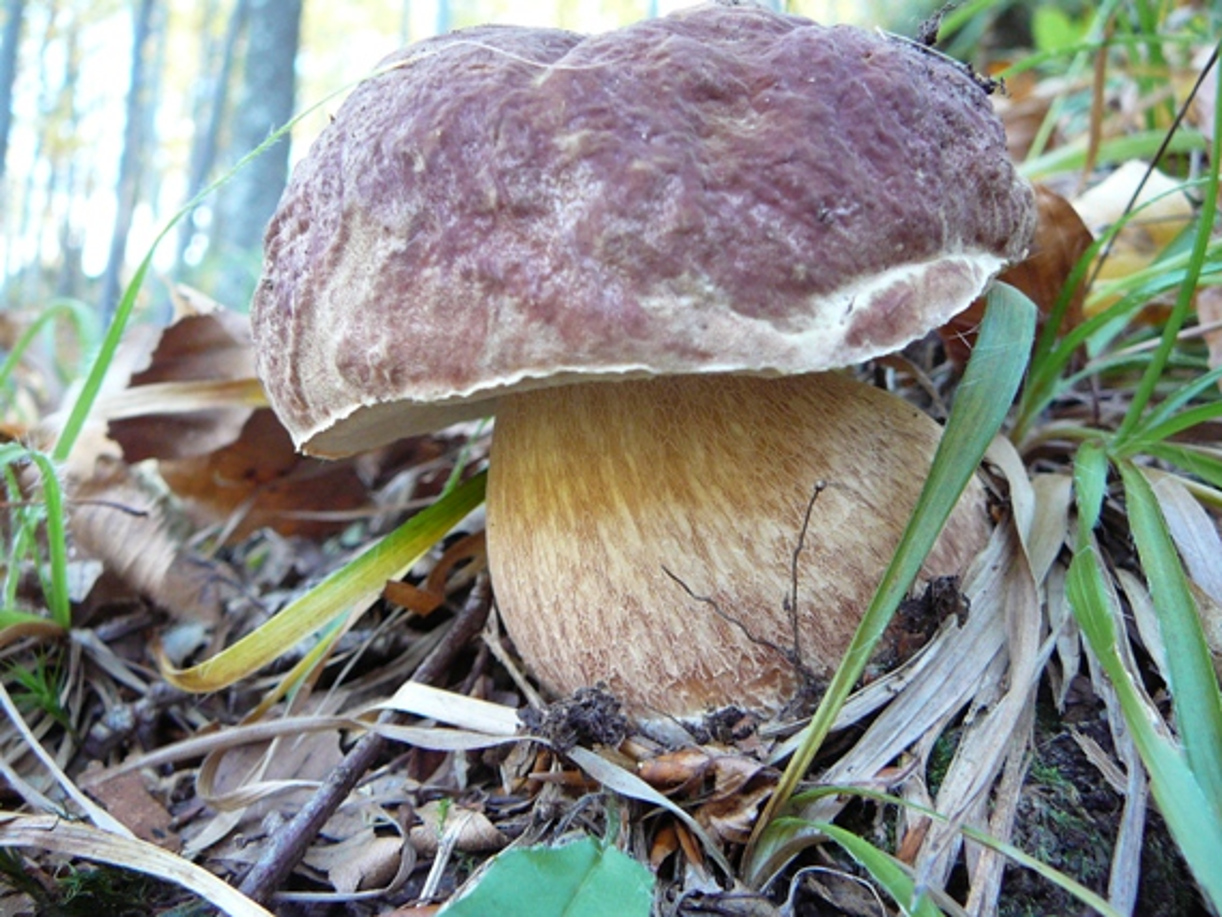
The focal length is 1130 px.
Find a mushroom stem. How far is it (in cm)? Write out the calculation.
Location: (703, 529)
Endpoints: (492, 563), (982, 490)
Size in the image = √((982 - 492)² + (563 - 490)²) = 495 px
Actual size ≈ 7.5 cm
Depth = focal length · actual size / size in the image = 1130 · 7.5 / 495 = 17.1 cm
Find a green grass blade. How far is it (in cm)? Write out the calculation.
Location: (924, 525)
Endpoints: (748, 881), (1027, 301)
Size in the image = √((1027 - 748)² + (881 - 301)²) = 644 px
Actual size ≈ 8.8 cm
Depth = focal length · actual size / size in the image = 1130 · 8.8 / 644 = 15.4 cm
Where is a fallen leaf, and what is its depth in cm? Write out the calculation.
Location: (357, 862)
Endpoints: (308, 864), (400, 857)
Size in the image = √((400 - 308)² + (864 - 857)²) = 92 px
Actual size ≈ 1.4 cm
Depth = focal length · actual size / size in the image = 1130 · 1.4 / 92 = 17.2 cm
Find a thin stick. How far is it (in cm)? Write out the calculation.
Location: (357, 759)
Endpoints: (250, 896), (490, 591)
Size in the image = √((490 - 250)² + (896 - 591)²) = 388 px
Actual size ≈ 5.9 cm
Depth = focal length · actual size / size in the image = 1130 · 5.9 / 388 = 17.2 cm
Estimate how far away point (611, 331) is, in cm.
13.8
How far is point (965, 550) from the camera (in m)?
0.18
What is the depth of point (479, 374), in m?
0.14
